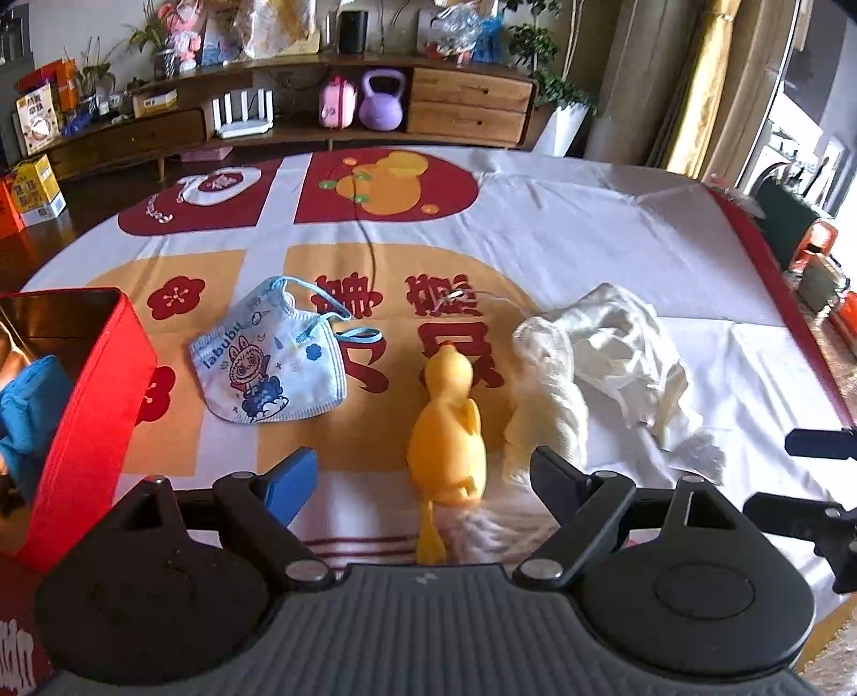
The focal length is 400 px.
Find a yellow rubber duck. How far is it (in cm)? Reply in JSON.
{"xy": [448, 423], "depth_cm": 20.0}
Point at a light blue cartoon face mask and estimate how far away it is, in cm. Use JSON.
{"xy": [273, 359], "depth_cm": 23.2}
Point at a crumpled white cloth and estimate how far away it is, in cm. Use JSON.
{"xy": [622, 343], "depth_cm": 25.6}
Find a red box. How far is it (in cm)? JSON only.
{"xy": [91, 407], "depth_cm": 16.2}
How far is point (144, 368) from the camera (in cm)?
22.4
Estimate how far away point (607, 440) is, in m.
0.24
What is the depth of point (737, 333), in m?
0.34
